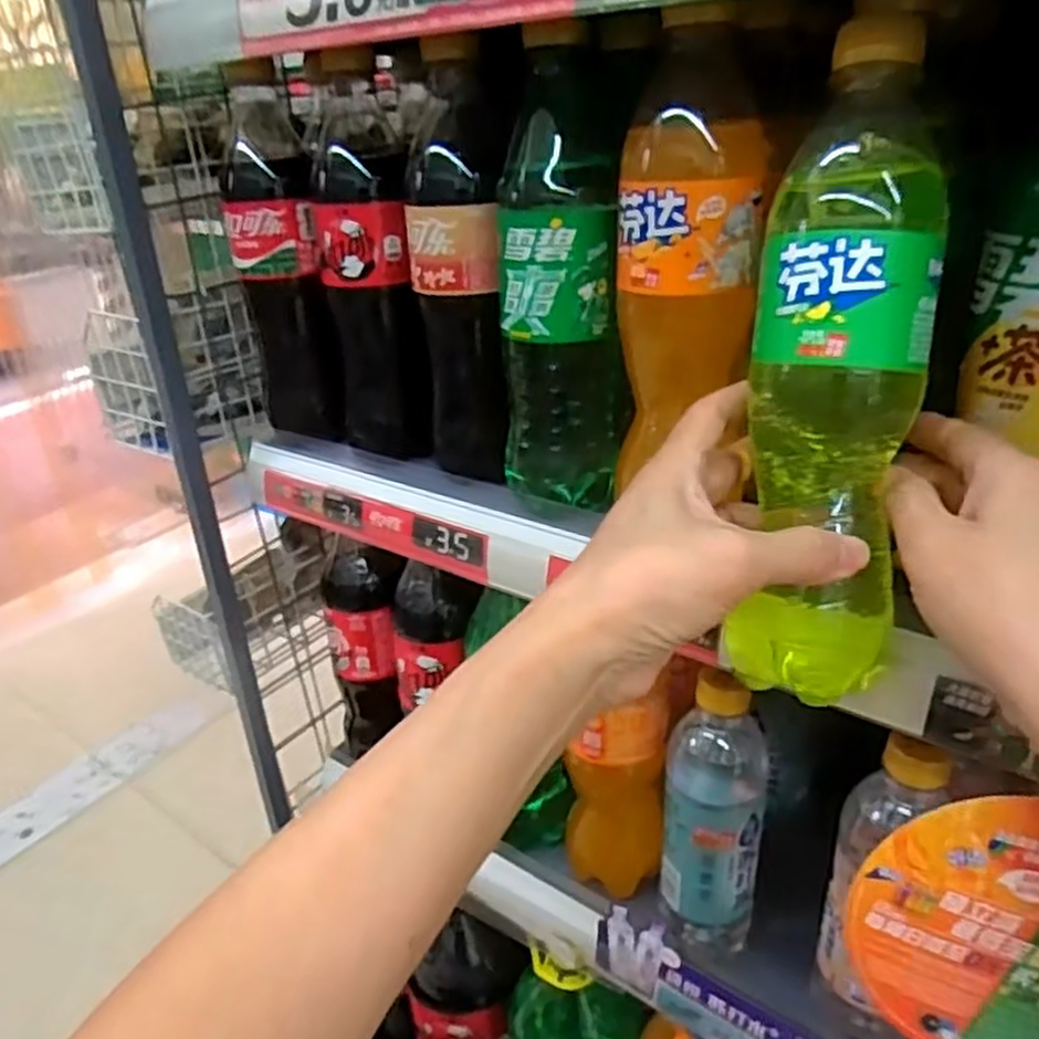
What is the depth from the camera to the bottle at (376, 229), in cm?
48.6
